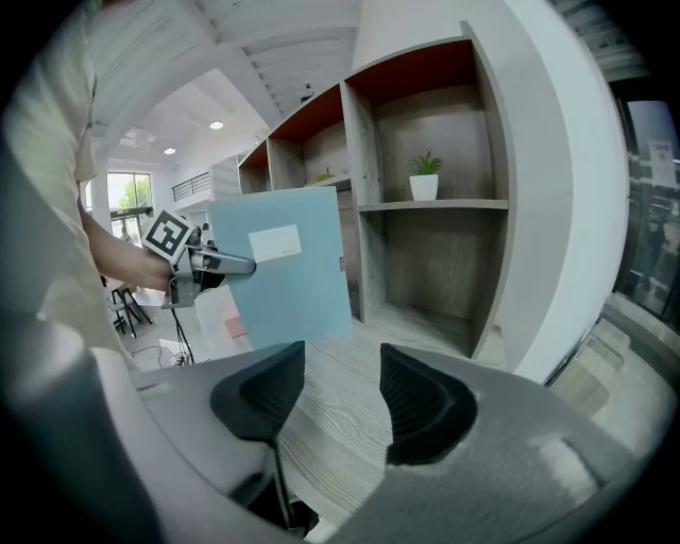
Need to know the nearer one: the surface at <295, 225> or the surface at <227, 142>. surface at <295, 225>
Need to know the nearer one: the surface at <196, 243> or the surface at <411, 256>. surface at <196, 243>
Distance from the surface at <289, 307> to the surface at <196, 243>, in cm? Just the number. 20.7
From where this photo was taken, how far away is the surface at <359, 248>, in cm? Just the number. 32.4
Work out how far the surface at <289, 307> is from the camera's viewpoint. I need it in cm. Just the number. 31.2
